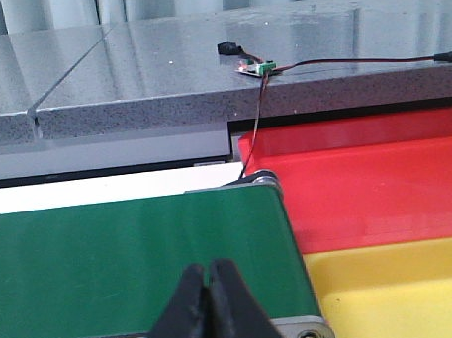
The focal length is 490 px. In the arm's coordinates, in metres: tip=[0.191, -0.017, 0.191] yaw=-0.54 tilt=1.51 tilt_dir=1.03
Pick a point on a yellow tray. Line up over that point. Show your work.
Yellow tray: pixel (425, 314)
Spot straight below the gripper: below the image
Offset right in the image ≈ 0.134 m
Offset up in the image ≈ 0.178 m
Image right, in the arm's axes = (cos(yaw), sin(yaw)) = (cos(-0.54), sin(-0.54)) = (0.858, -0.514)
Image up, in the arm's axes = (-sin(yaw), cos(yaw)) = (0.514, 0.858)
Move = offset right × image right + offset up × image up = 0.134 × (0.858, -0.514) + 0.178 × (0.514, 0.858) = (0.206, 0.084) m
Target = tip + move = (0.191, -0.017) + (0.206, 0.084) = (0.397, 0.067) m
Distance to move = √(0.206² + 0.084²) = 0.222 m
Lined up to begin with (within 0.02 m)? 0.222 ≥ 0.02, so no
